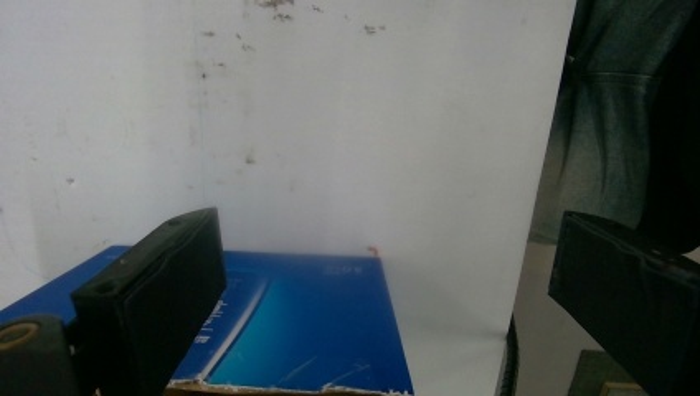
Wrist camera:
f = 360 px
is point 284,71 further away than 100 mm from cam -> Yes
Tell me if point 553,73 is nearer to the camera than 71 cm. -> Yes
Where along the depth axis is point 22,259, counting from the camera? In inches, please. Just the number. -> 12.8
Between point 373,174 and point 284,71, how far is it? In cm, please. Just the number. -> 11.2
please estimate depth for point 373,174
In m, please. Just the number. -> 0.313
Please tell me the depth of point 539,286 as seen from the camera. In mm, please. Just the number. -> 1091
